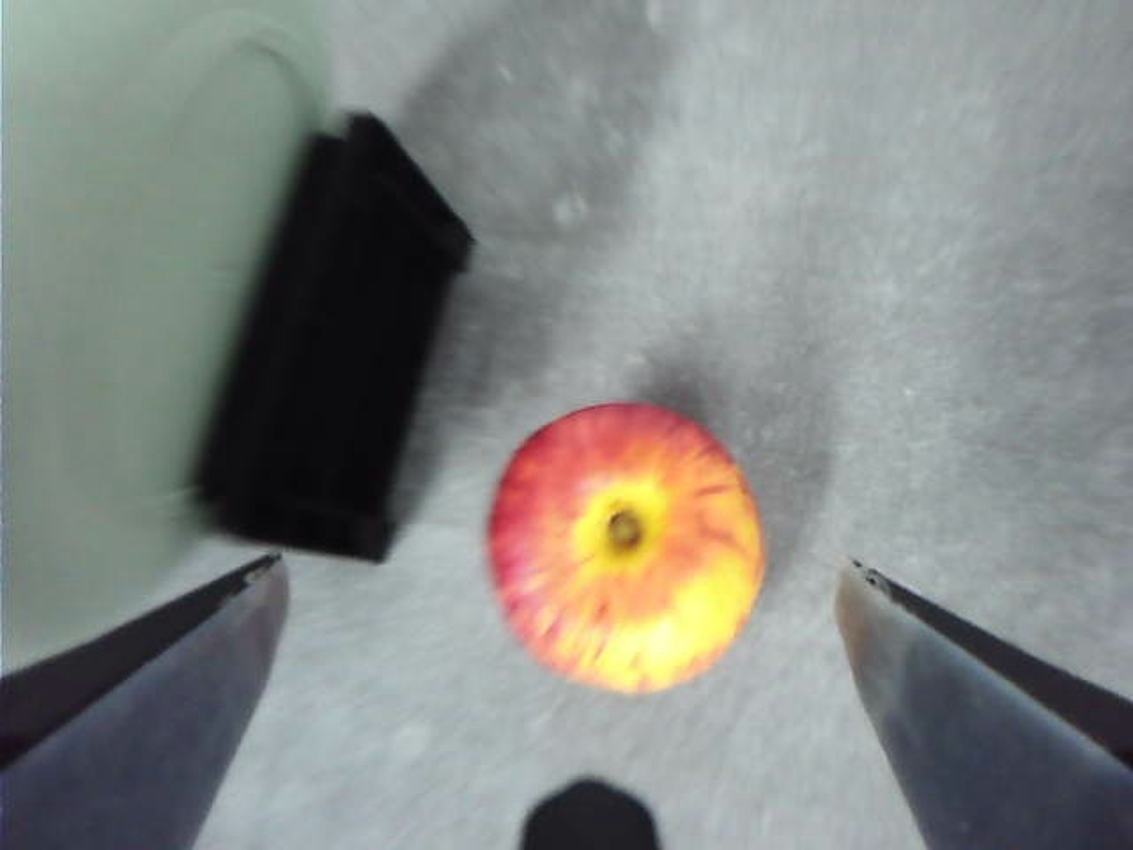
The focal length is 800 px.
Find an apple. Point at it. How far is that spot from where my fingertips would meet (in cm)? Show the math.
Where the fingertips would meet: at (580, 576), depth ≈ 13.4 cm
Apple: at (627, 535), depth ≈ 18.7 cm
Ahead = object depth - fingertip depth = 18.7 - 13.4 = 5.3 cm
Right of the fingertips ≈ 1.1 cm
Down from the fingertips ≈ 0.1 cm
Straight-line distance = √(ahead² + right² + down²) = √(5.3² + 1.1² + 0.1²) = 5.4 cm
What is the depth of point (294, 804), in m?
0.25
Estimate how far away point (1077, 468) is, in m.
0.22
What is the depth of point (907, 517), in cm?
23.1
